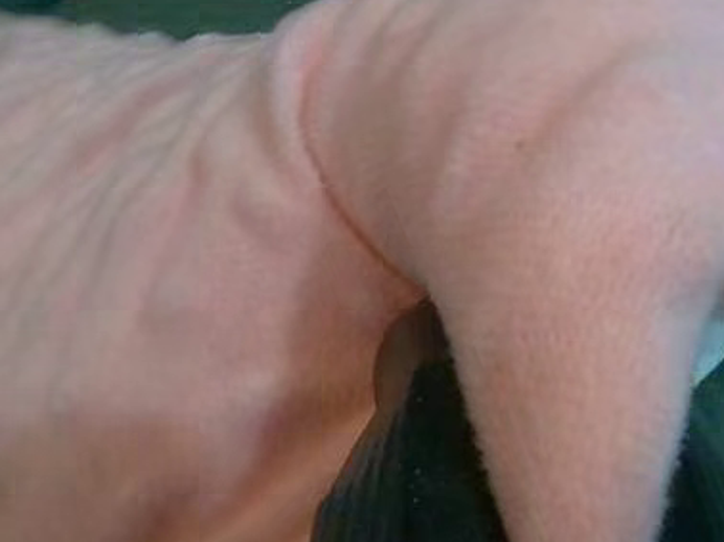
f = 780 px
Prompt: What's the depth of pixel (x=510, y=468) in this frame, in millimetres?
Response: 61 mm

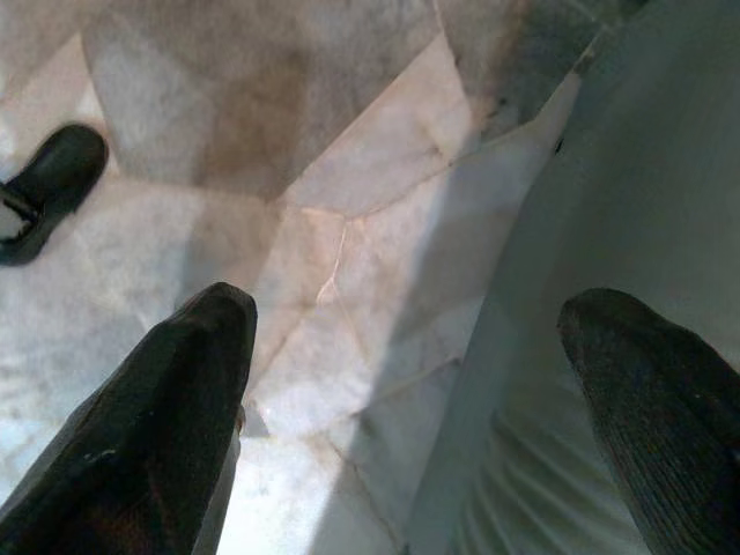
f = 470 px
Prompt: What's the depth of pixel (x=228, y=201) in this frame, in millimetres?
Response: 624 mm

